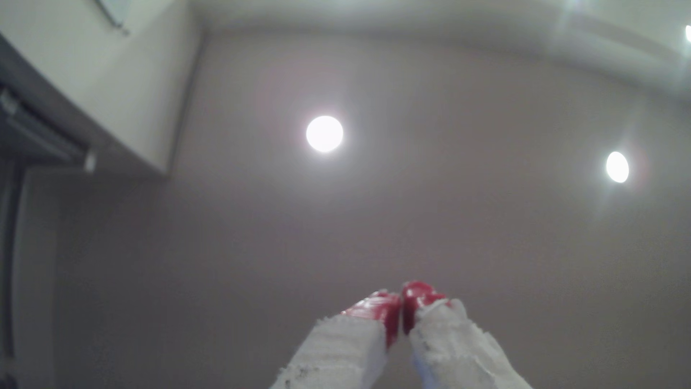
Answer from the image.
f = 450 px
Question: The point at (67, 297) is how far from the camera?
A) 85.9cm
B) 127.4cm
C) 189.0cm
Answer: A)

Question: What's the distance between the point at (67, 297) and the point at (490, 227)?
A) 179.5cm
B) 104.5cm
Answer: B)

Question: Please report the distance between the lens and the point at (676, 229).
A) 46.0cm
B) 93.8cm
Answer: B)

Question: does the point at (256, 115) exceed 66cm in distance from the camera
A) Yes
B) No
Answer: A)

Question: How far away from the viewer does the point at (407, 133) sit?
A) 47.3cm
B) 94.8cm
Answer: B)

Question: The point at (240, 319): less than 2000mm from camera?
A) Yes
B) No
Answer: A)

